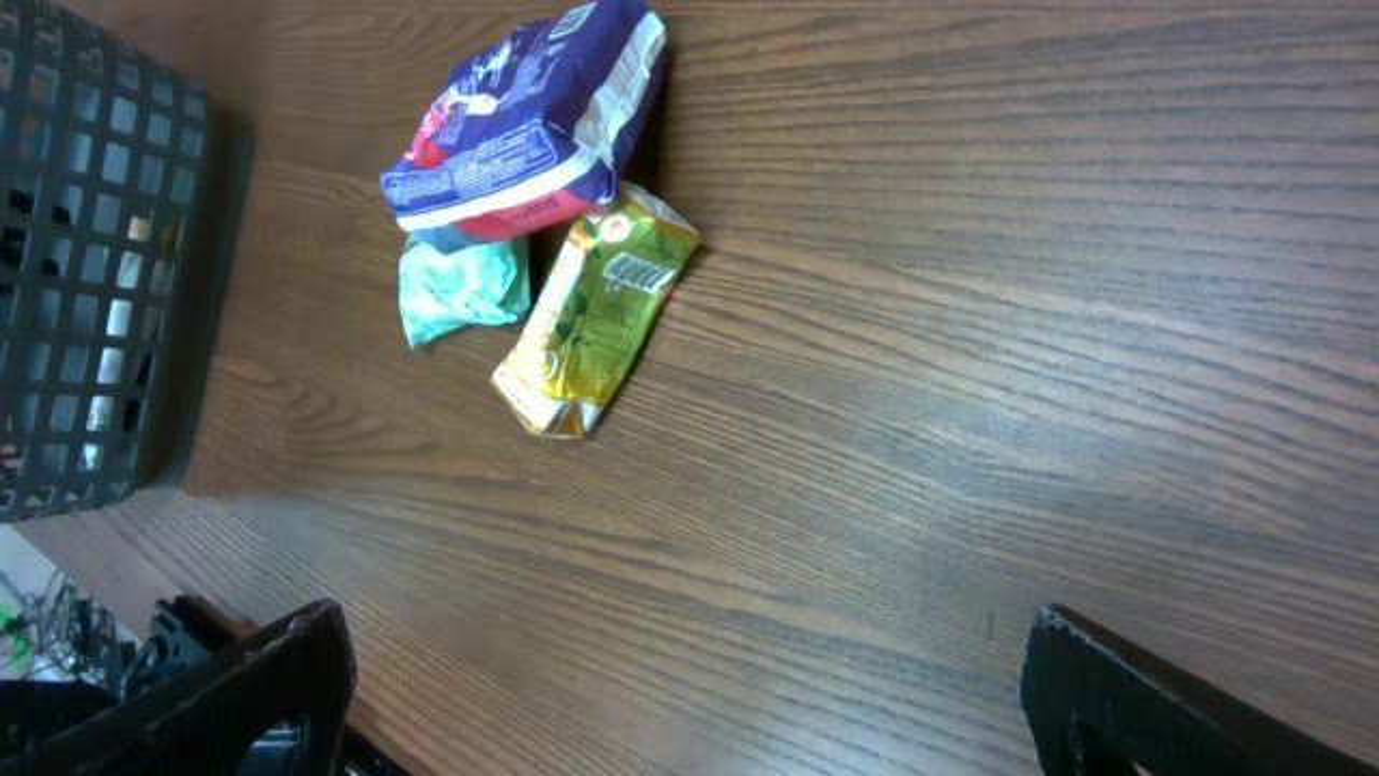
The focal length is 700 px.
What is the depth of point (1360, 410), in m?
0.248
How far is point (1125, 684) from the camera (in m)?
0.073
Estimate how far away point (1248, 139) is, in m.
0.270
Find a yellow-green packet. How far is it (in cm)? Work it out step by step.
Location: (630, 246)
Edge pixels: (528, 429), (655, 199)
Apparent span = √((655 − 528)² + (429 − 199)²) = 263 px
Physical span ≈ 13.4 cm
Distance from the camera = focal length × physical span ÷ apparent span = 700 × 13.4 ÷ 263 = 35.7 cm
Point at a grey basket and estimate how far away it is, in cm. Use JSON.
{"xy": [102, 115], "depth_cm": 49.5}
